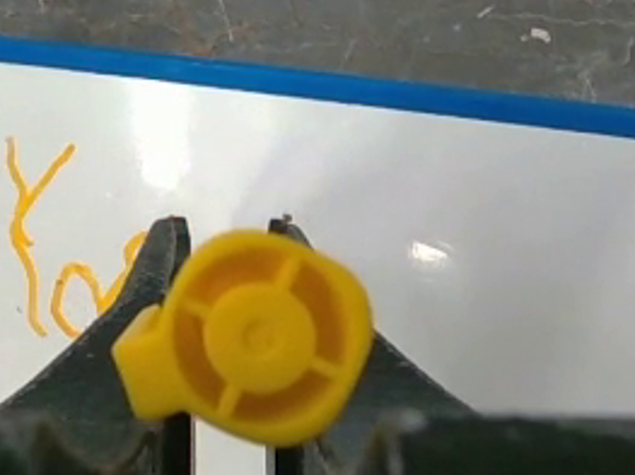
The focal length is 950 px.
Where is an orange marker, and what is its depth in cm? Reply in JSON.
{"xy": [247, 329], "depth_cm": 7.7}
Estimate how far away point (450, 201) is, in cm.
20.6
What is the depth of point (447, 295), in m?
0.21
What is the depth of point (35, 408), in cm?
8.2
